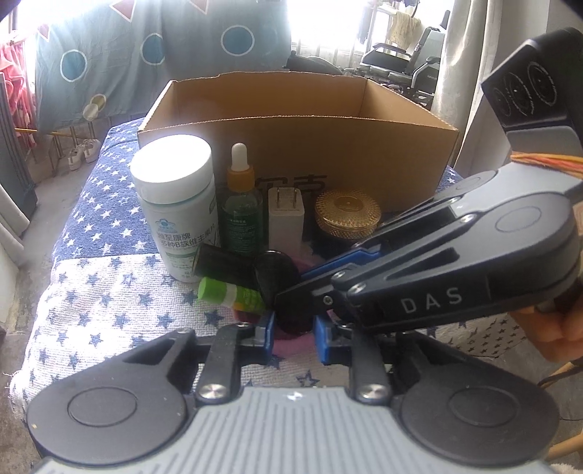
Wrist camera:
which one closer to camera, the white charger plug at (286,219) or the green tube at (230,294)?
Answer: The green tube.
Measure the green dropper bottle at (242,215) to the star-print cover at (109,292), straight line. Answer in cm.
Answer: 13.5 centimeters.
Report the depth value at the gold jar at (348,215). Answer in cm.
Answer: 21.8 centimeters.
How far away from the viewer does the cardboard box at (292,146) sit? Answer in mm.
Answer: 209 millimeters.
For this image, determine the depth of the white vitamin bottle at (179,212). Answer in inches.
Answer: 6.0 inches.
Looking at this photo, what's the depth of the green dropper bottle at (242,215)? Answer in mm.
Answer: 204 millimeters.
